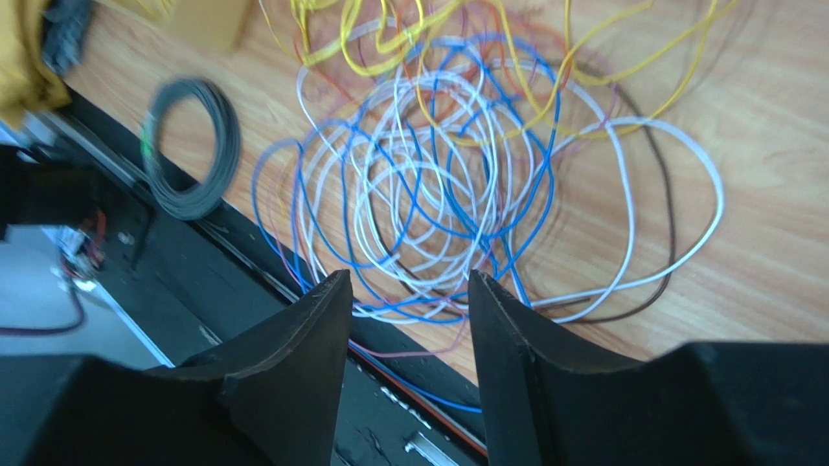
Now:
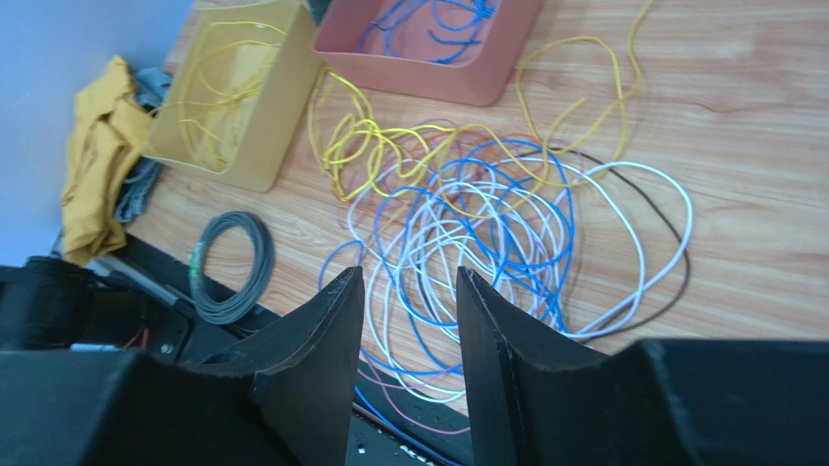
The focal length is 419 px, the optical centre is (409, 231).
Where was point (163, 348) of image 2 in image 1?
[123, 238]
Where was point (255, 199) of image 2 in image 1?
[214, 62]
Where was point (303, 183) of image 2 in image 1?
[273, 47]
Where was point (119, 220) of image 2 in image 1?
[52, 68]
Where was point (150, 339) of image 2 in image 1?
[107, 225]
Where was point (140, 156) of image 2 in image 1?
out of view
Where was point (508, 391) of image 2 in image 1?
on the gripper
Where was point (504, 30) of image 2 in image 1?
out of view
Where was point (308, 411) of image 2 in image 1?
on the gripper
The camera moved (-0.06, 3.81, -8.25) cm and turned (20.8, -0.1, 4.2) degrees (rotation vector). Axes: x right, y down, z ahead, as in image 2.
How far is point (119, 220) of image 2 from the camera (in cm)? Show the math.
In image 1: (52, 68)
Lens distortion: small
Corrected for the turn = (52, 68) rotated by (-20.8, 0.1, -4.2) degrees = (69, 252)
Shift in x = 69 - 119 = -50 px
Pixels from centre = 69 - 409 = -340 px
Depth = (focal length · move right - pixels from centre · move ahead) / shift = (419 · (-0.06) - (-340) · (-8.25)) / (-50) = (-25.14 - 2805) / (-50) = -2830.14 / (-50) = 56.6 cm
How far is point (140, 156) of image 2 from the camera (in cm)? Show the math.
In image 1: out of view, so can't triangulate
Depth by eye ≈ 55.4 cm
